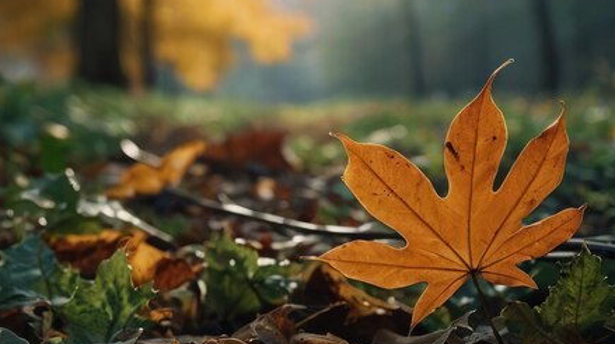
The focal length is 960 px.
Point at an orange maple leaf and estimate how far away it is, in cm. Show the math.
Position in the image: (460, 213)
Edge pixels: (325, 260), (566, 157)
Size in pixels = sqrt((566 - 325)^2 + (260 - 157)^2) = 262 px
True size: about 11.4 cm
Distance = focal length * true size / size in pixels = 960 * 11.4 / 262 = 41.8 cm
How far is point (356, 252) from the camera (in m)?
0.424
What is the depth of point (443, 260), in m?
0.433
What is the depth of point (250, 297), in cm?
53.7
